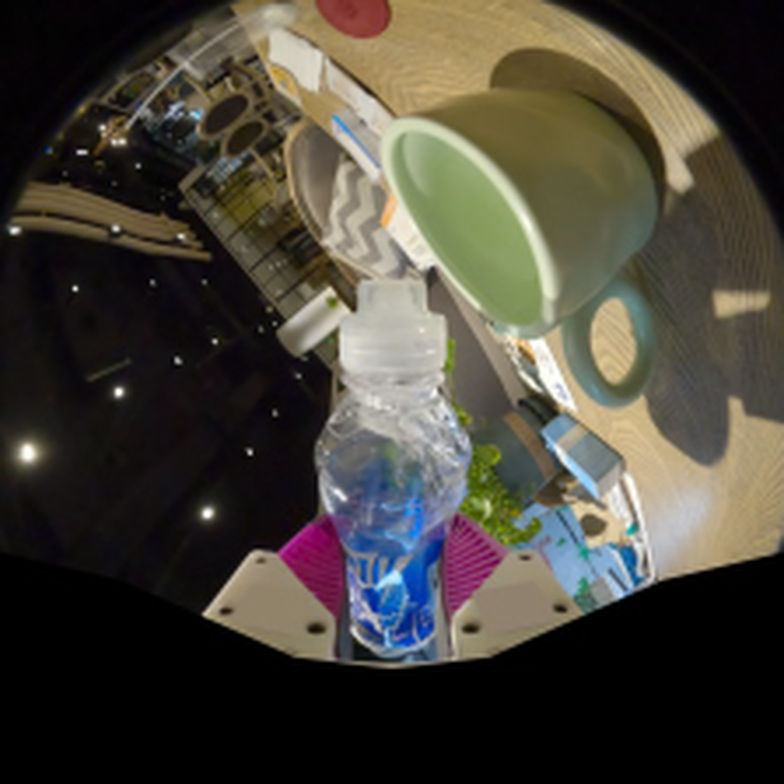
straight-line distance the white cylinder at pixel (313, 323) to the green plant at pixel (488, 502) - 520.0 cm
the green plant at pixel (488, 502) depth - 35.4 cm
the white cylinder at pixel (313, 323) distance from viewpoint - 514.9 cm
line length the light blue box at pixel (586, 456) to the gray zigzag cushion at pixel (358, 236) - 104.2 cm
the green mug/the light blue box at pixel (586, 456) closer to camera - The green mug
